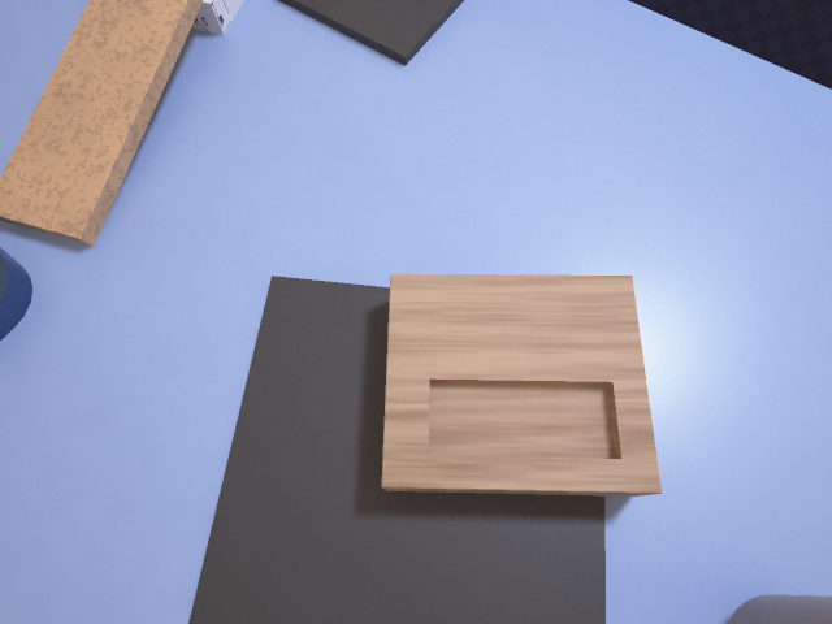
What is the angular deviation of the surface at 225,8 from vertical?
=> 0 deg
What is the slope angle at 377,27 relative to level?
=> 0 deg
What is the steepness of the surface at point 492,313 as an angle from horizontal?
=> 0 deg
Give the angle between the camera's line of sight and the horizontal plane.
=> 69 deg
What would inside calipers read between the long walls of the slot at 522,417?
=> 3.7 centimeters
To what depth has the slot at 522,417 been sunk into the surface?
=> 0.8 centimeters
